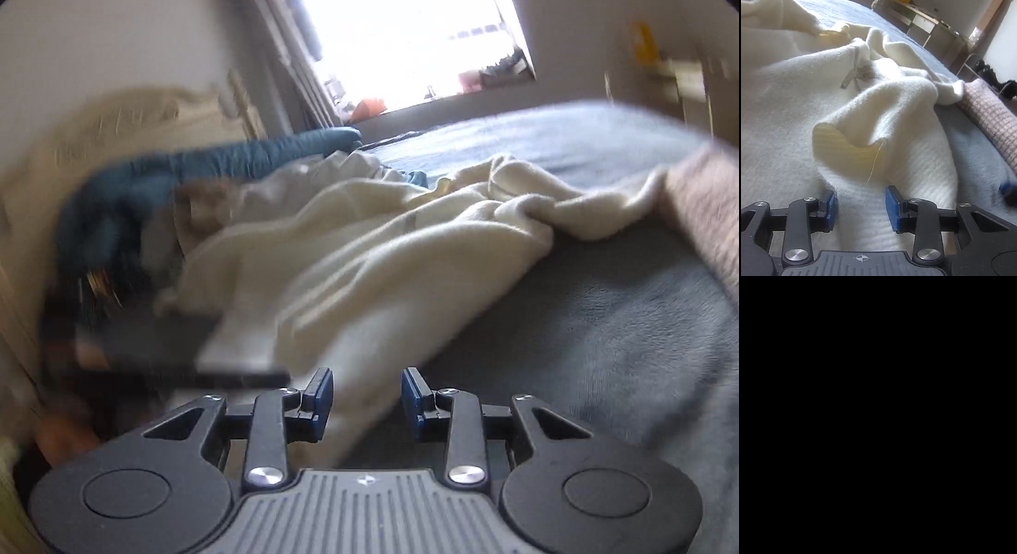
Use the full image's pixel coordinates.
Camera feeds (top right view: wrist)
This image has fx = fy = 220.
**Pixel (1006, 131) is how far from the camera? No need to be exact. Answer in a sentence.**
The distance between the lens and pixel (1006, 131) is 0.4 metres.

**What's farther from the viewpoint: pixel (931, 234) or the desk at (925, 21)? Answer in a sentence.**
Looking at pixel (931, 234) and the desk at (925, 21), the one further back is the desk at (925, 21).

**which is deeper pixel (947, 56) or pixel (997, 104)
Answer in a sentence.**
Of pixel (947, 56) and pixel (997, 104), the one with the larger depth is pixel (947, 56).

